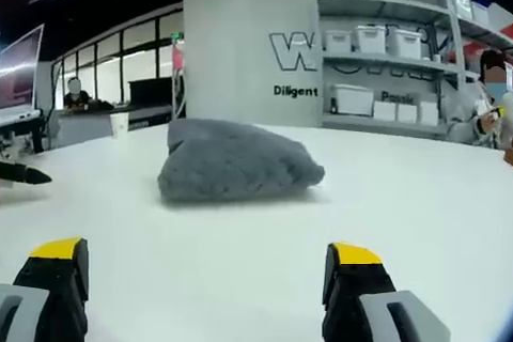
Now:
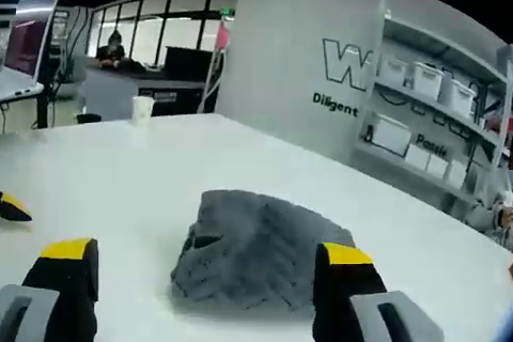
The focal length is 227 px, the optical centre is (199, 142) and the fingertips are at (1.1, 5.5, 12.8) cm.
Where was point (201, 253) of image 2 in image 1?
[181, 154]
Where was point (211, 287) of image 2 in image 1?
[194, 178]
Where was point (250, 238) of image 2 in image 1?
[218, 141]
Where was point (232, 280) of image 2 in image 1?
[211, 170]
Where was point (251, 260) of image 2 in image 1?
[223, 155]
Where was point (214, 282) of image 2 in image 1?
[196, 174]
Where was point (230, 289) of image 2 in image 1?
[210, 177]
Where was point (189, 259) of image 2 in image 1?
[172, 160]
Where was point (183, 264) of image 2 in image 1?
[168, 165]
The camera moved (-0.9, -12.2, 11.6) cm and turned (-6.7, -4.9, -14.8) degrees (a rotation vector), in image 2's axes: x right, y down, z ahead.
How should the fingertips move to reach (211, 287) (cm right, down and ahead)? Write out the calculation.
In image 1: (194, 178)
Lens distortion: too large to triangulate
Depth by eye ≈ 16.6 cm
Right of the camera ≈ 1.0 cm
Down from the camera ≈ 12.5 cm
From the fingertips = (right, down, depth) - fingertips = (1.0, 12.5, 16.6) - (1.1, 5.5, 12.8) = (-0.1, 7.0, 3.8) cm
Between the fingers? no
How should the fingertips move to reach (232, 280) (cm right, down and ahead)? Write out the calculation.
In image 1: (211, 170)
Lens distortion: too large to triangulate
Depth by eye ≈ 16.8 cm
Right of the camera ≈ 2.8 cm
Down from the camera ≈ 11.9 cm
From the fingertips = (right, down, depth) - fingertips = (2.8, 11.9, 16.8) - (1.1, 5.5, 12.8) = (1.7, 6.4, 4.0) cm
Between the fingers? no
